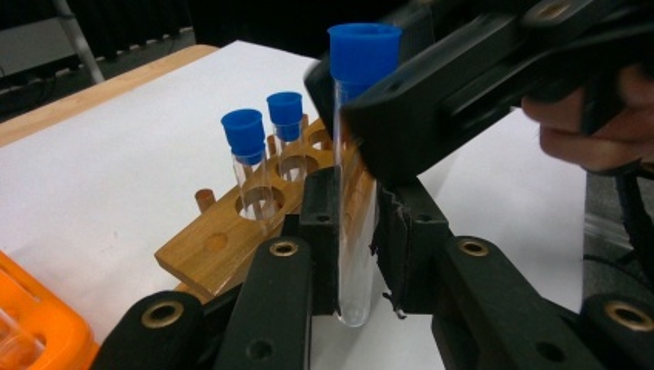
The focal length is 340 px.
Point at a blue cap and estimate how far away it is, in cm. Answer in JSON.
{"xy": [363, 53], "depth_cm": 6.4}
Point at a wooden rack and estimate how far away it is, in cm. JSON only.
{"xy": [222, 247], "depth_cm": 13.7}
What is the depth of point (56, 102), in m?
0.44
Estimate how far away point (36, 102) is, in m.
1.63
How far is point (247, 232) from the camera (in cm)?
14.3
